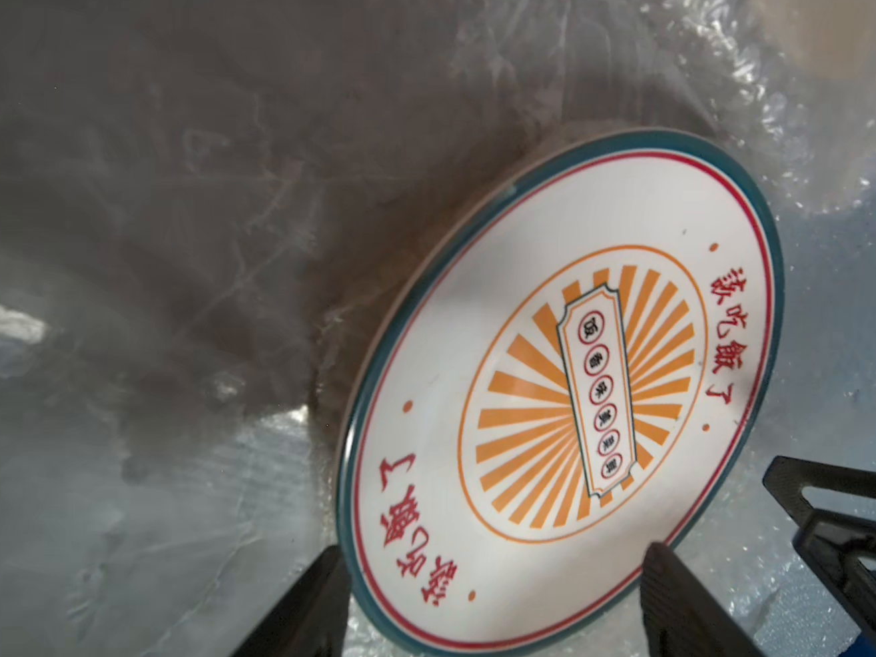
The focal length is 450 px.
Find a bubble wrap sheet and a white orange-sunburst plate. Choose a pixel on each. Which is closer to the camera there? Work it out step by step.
Bubble wrap sheet: pixel (195, 124), depth ~ 8.8 cm
White orange-sunburst plate: pixel (559, 390), depth ~ 15.2 cm
Compare the depths: 8.8 < 15.2
Closer to the camera: bubble wrap sheet
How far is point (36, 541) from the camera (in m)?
0.096
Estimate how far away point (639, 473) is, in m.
0.190
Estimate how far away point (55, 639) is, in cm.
10.4
